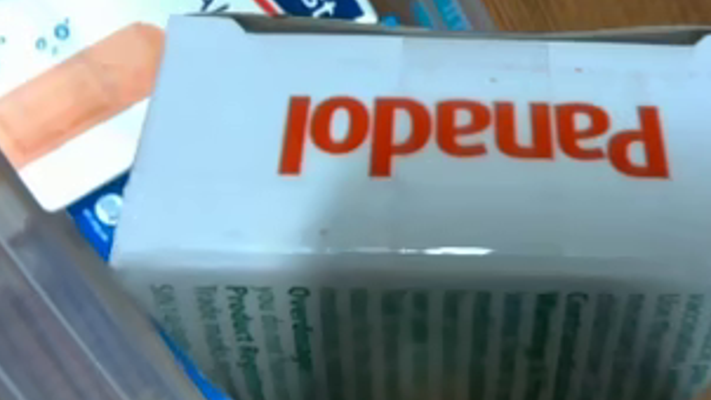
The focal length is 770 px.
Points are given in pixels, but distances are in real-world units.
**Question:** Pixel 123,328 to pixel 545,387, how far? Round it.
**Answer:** about 24 cm

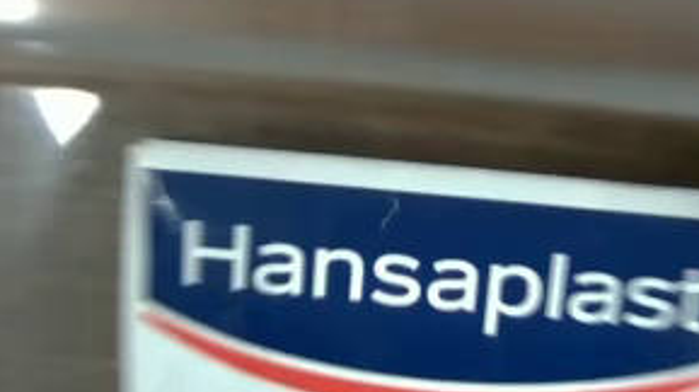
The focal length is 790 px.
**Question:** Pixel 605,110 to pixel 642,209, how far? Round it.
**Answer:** about 4 cm

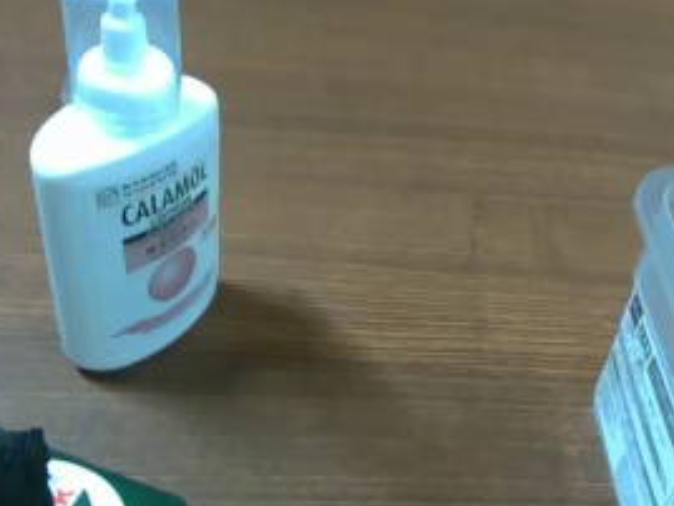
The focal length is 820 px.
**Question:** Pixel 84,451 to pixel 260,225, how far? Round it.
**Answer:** about 12 cm

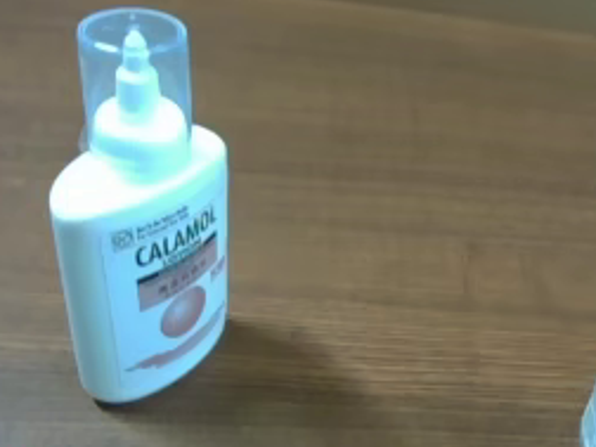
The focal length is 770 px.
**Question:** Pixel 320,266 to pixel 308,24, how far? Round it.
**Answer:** about 25 cm

